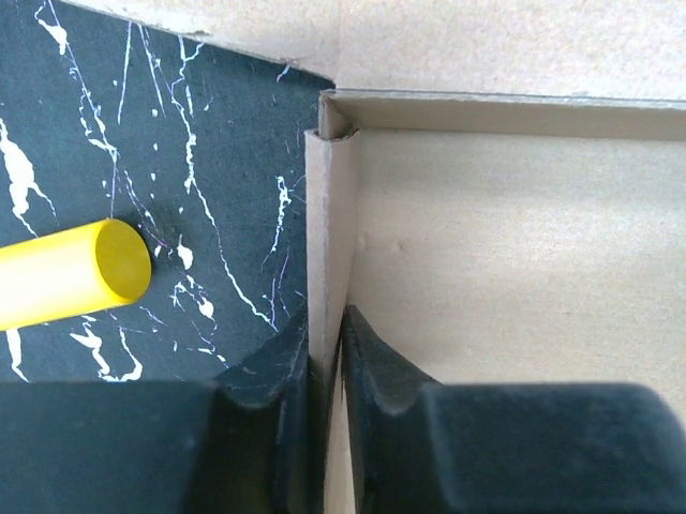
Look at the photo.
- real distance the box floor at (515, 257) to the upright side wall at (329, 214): 3.2 in.
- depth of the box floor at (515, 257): 5.5 in.
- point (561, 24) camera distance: 2.8 in.
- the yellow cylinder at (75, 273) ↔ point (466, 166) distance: 5.0 in.
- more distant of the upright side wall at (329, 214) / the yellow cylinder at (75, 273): The yellow cylinder.
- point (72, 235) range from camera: 5.3 in.
